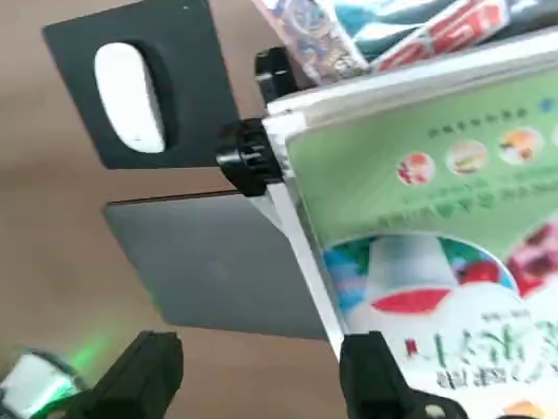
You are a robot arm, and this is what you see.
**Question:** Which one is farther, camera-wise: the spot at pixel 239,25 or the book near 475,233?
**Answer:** the spot at pixel 239,25

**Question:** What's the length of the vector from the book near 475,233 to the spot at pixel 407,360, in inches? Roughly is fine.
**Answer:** approximately 3 inches

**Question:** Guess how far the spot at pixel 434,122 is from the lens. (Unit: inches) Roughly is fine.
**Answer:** approximately 7 inches

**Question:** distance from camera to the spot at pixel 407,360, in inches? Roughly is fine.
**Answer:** approximately 9 inches

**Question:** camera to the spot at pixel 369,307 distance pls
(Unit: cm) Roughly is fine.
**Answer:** approximately 22 centimetres

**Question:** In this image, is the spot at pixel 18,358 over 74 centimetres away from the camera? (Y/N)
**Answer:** Y

